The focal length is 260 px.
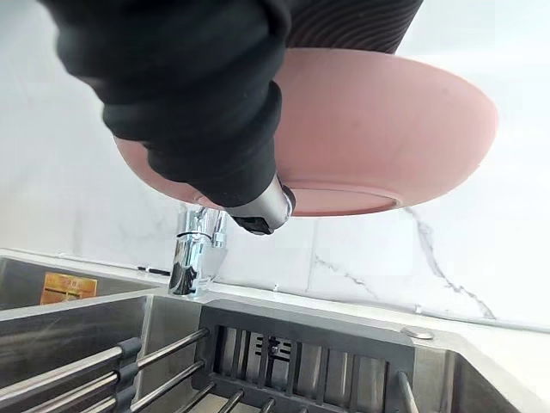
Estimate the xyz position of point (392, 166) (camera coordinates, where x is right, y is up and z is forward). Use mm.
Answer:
(39, 16, 83)

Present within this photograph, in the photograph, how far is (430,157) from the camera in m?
0.084

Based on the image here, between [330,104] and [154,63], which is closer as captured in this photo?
[154,63]

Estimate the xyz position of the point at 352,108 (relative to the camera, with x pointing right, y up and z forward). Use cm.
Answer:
(2.1, 2.7, 6.6)

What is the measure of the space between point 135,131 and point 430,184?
99 millimetres

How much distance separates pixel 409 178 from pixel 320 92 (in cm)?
4.8

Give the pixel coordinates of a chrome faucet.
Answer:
[193,249]

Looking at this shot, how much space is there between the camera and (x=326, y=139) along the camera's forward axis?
0.242 feet

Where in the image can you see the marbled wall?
(412, 259)

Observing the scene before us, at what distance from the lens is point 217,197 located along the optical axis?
71 millimetres

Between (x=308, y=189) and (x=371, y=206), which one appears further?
(x=371, y=206)

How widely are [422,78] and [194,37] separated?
0.183 feet

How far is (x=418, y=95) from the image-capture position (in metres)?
0.065

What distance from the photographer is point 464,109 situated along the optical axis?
0.071 metres

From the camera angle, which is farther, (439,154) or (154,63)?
(439,154)

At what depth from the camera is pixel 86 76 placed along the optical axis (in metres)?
0.040

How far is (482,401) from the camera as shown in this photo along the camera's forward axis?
13.5 cm

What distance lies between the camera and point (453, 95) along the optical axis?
2.68 inches
